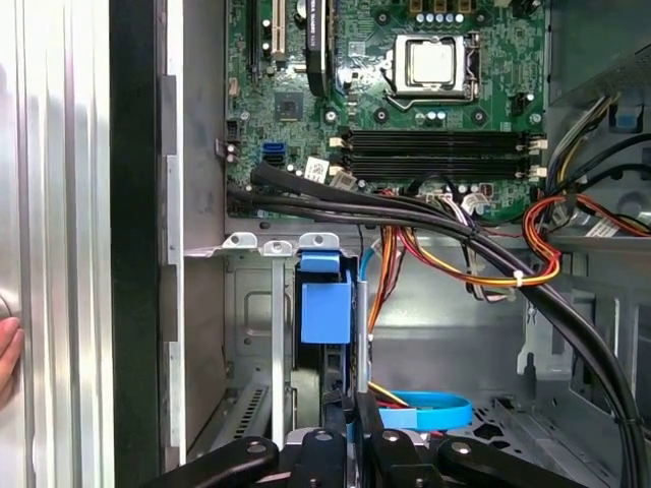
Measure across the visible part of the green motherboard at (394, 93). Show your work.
Physical span ≈ 24.4 cm
Edge pixels: (228, 93), (542, 93)
Span in the image = 542 - 228 = 314 px
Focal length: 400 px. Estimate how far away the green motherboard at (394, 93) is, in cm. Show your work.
Depth = focal length × physical span / span in the image = 400 × 24.4 / 314 = 31.1 cm
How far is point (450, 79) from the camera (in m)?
0.305
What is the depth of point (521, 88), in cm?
31.0
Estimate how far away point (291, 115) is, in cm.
31.2
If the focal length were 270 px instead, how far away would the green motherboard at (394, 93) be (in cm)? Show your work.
Depth = focal length × physical span / span in the image = 270 × 24.4 / 314 = 21.0 cm
